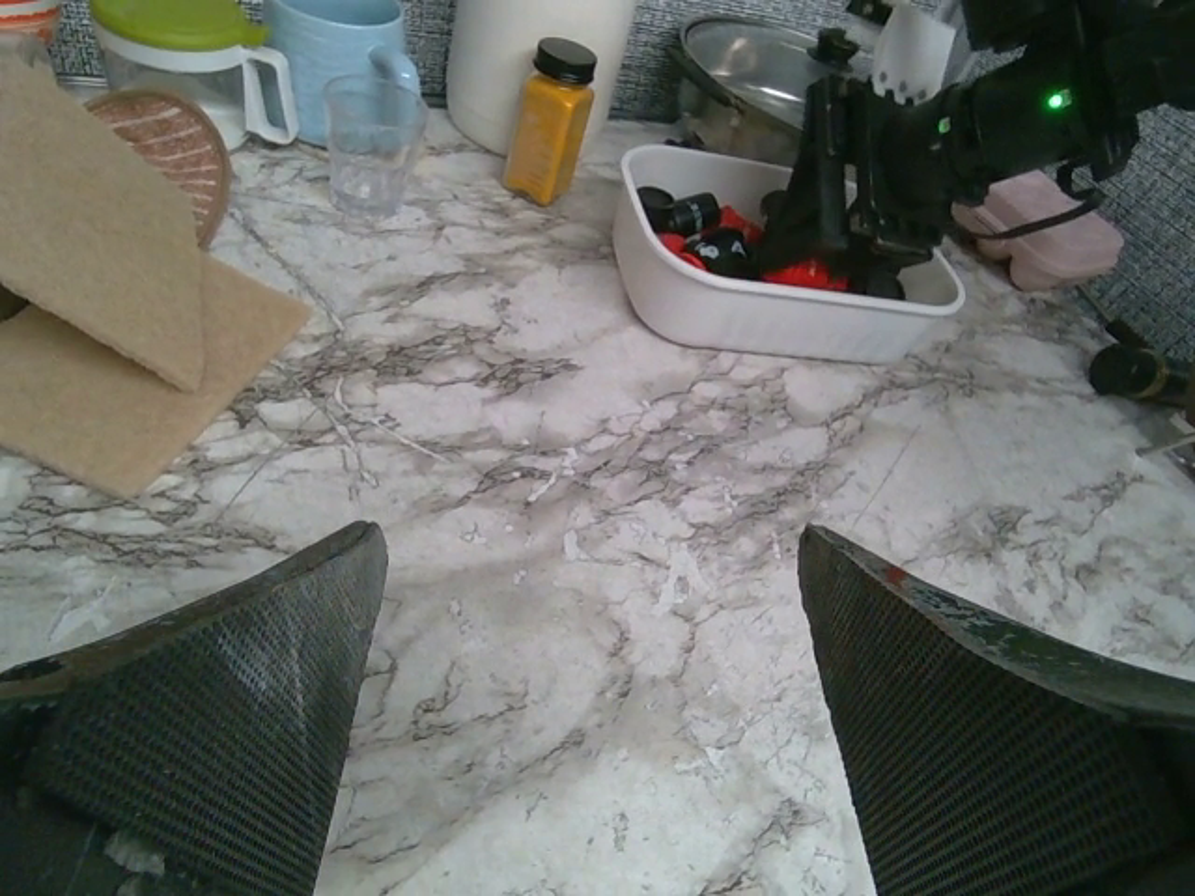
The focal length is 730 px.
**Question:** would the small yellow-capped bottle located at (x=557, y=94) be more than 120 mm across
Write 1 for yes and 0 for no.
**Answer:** 0

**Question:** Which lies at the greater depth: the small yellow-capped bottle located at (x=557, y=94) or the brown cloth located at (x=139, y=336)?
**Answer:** the small yellow-capped bottle

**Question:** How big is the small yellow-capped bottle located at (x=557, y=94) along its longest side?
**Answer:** approximately 109 mm

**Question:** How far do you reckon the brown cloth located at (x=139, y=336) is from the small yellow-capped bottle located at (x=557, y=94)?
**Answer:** approximately 316 mm

